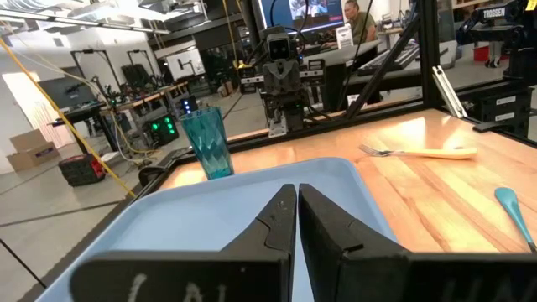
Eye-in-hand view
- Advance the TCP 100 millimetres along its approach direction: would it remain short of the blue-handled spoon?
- Yes
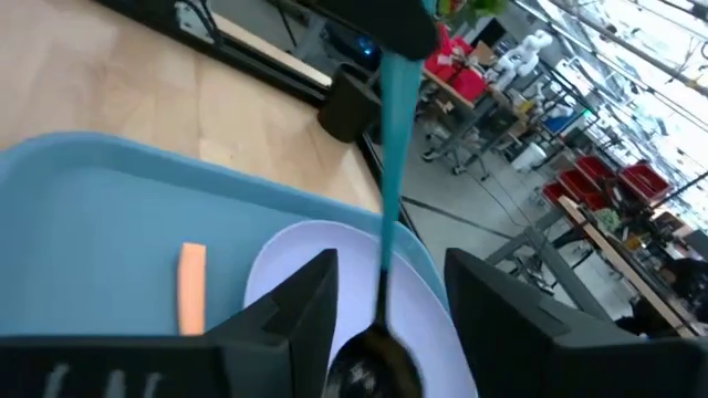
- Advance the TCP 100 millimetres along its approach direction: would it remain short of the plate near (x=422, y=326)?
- Yes
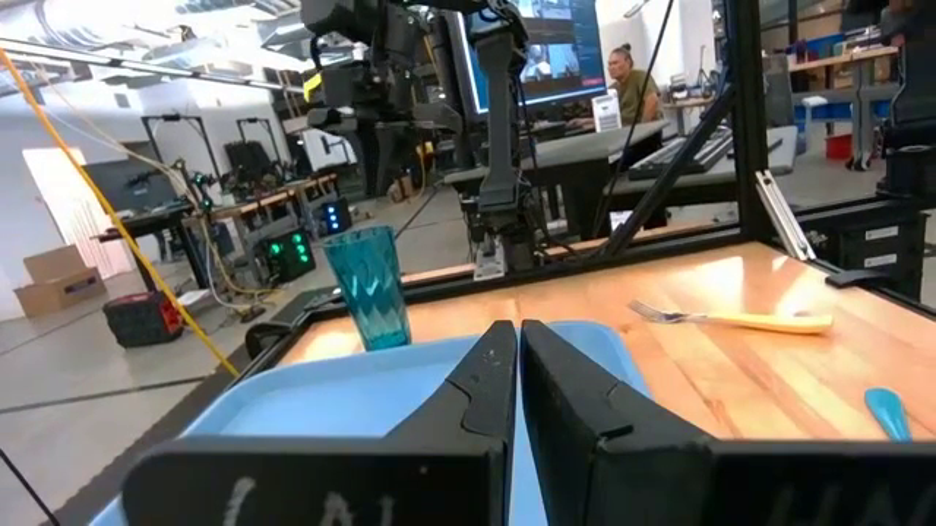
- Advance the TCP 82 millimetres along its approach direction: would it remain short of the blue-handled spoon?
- Yes
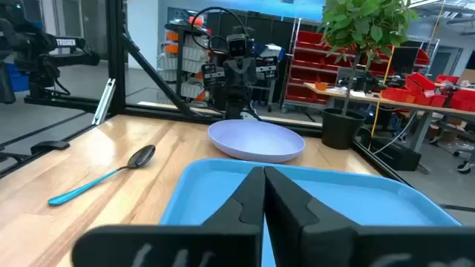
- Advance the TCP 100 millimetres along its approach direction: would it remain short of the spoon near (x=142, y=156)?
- Yes
